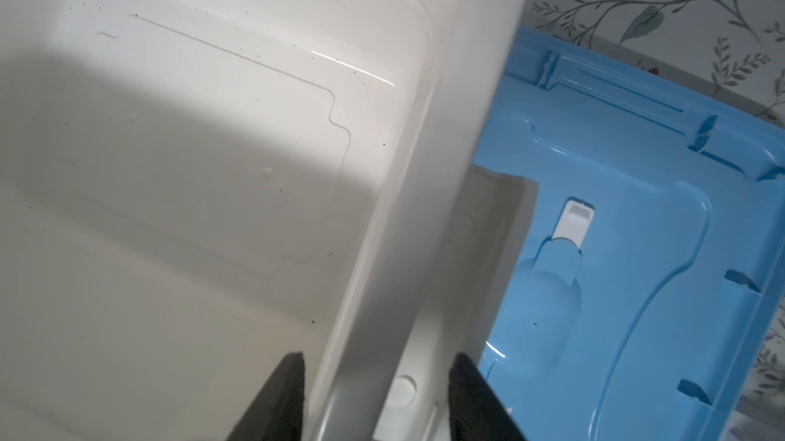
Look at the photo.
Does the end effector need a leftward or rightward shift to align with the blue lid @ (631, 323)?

Right.

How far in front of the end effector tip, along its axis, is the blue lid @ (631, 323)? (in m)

About 0.102 m.

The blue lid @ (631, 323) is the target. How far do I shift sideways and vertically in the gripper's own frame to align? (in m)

Right: 0.172 m, down: 0.101 m.

